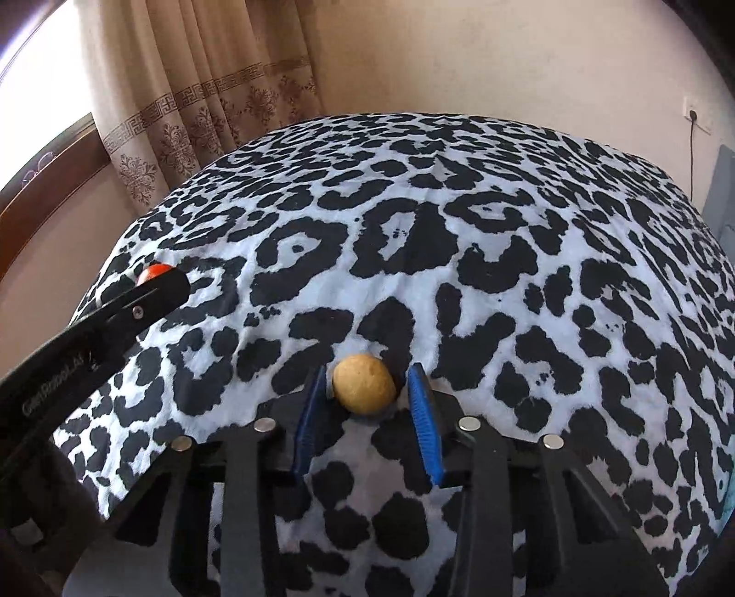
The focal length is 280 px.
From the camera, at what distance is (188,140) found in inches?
18.68

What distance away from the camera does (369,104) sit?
91.2 cm

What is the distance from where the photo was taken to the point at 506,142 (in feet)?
0.866

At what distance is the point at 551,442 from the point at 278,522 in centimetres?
11.1

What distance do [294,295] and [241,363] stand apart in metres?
0.051

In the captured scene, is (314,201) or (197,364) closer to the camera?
(197,364)

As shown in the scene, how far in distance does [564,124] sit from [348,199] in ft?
3.186

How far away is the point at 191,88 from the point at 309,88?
0.599 meters

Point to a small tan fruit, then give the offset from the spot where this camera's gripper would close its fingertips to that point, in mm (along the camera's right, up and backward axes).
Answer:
[364,383], offset (-1, 4, 20)

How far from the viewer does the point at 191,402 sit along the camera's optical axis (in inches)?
5.20

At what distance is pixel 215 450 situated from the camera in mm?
68

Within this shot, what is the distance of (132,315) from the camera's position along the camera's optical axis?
82 mm

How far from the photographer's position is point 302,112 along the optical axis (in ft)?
3.139

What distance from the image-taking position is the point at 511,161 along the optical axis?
23.4cm

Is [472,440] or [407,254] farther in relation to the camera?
[407,254]

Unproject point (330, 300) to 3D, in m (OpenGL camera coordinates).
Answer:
(-0.019, 0.001, -0.161)

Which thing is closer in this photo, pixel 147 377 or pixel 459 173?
pixel 147 377

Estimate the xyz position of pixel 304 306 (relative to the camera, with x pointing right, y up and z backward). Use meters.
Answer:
(-0.034, -0.003, -0.161)
